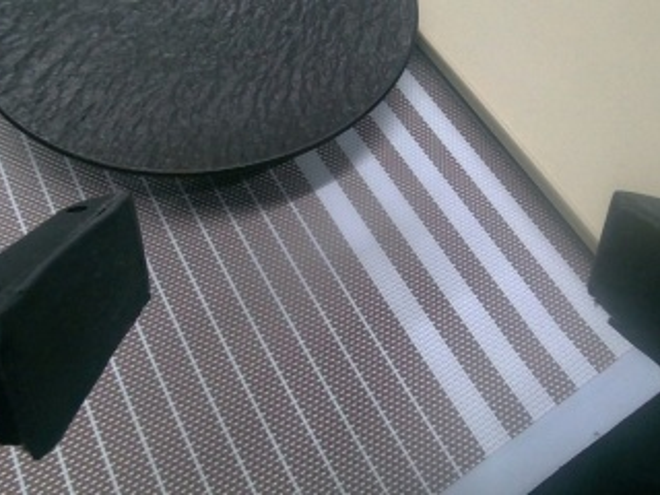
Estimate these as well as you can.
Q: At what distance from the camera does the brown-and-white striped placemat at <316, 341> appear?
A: Its depth is about 17.1 cm.
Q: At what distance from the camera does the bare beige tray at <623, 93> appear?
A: Its depth is about 22.8 cm.
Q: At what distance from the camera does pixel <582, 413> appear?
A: Its depth is about 16.5 cm.
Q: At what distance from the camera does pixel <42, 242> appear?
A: Its depth is about 6.7 cm.
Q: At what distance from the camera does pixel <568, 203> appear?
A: Its depth is about 19.3 cm.
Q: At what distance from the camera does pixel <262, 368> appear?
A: Its depth is about 16.6 cm.
